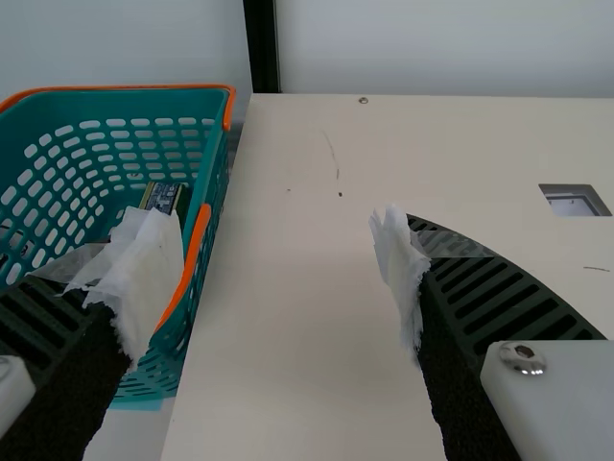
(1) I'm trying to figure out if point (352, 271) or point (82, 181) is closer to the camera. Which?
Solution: point (352, 271)
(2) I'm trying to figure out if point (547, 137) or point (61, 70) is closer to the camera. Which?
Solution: point (547, 137)
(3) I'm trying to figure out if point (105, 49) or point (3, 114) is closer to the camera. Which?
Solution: point (3, 114)
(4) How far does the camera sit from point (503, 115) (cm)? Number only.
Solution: 52.8
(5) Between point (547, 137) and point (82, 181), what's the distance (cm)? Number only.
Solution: 65.2
